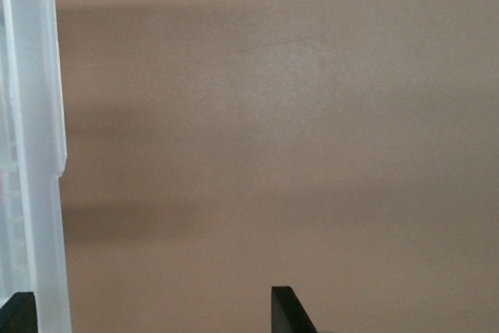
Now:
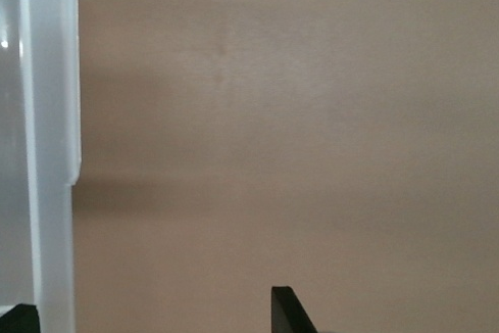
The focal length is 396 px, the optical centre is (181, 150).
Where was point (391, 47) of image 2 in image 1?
[483, 23]
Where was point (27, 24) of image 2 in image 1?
moved
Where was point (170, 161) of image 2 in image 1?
[285, 149]
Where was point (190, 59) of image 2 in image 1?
[297, 52]
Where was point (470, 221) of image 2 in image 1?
out of view
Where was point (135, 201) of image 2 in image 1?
[254, 191]
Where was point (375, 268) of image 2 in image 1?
[486, 237]
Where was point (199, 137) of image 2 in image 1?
[310, 124]
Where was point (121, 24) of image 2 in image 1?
[233, 25]
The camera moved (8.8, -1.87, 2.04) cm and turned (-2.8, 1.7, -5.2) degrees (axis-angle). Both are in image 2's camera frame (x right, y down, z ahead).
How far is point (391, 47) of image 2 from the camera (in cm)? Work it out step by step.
In image 1: (483, 23)
Lens distortion: small
Corrected for the turn = (483, 23) rotated by (2.8, -1.7, 5.2) degrees = (480, 32)
Parallax in x = 480 − 391 = 89 px
Pixels from centre = 480 − 181 = 299 px
Depth = (focal length × move right − pixels from centre × move ahead) ÷ parallax = (396 × 8.8 − 299 × 2.04) ÷ 89 = (3484.8 − 609.96) ÷ 89 = 2874.84 ÷ 89 = 32.3 cm
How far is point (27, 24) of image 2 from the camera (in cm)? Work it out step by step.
In image 1: it moved, so can't triangulate
Depth by eye ≈ 15.5 cm
